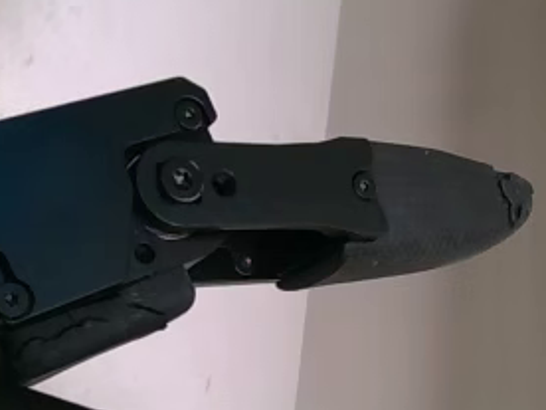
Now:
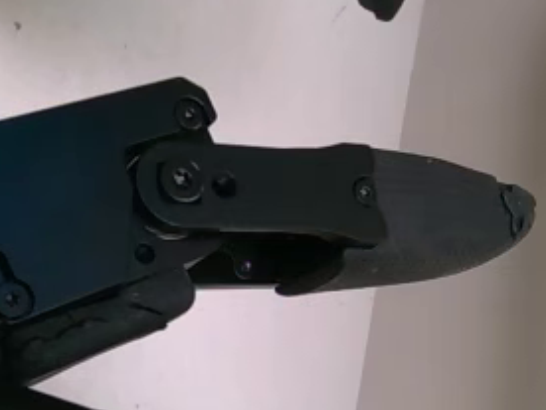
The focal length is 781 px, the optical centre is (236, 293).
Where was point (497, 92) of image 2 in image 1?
[423, 39]
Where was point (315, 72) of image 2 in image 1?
[242, 23]
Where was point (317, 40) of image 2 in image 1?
out of view
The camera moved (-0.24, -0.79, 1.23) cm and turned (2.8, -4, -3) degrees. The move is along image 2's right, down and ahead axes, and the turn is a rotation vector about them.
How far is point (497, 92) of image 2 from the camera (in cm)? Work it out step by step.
In image 1: (423, 39)
Lens distortion: small
With the camera's turn undone = (423, 39) rotated by (-2.8, 4, 3) degrees = (491, 88)
Parallax in x = 491 − 497 = -6 px, too small to triangulate
Estimated depth ≈ 76.7 cm
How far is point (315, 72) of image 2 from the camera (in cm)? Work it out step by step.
In image 1: (242, 23)
Lens distortion: small
With the camera's turn undone = (242, 23) rotated by (-2.8, 4, 3) degrees = (309, 66)
Parallax in x = 309 − 315 = -6 px, too small to triangulate
Estimated depth ≈ 53.2 cm
